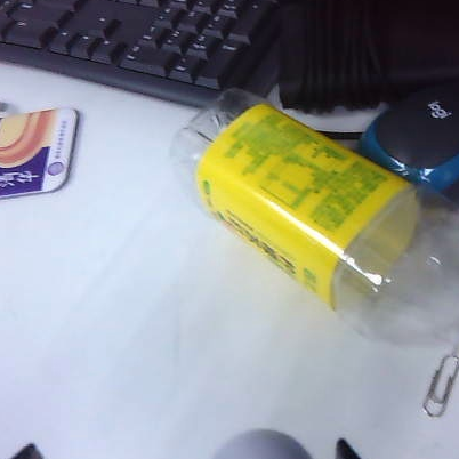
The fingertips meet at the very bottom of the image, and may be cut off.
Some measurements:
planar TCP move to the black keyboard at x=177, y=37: Left 3.7 cm and up 2.2 cm.
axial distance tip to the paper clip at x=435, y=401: 9.1 cm.
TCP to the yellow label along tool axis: 13.3 cm.
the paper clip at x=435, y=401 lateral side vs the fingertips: Right.
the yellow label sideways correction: Right 2.9 cm.
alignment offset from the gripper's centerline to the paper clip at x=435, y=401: Right 8.8 cm and down 8.7 cm.
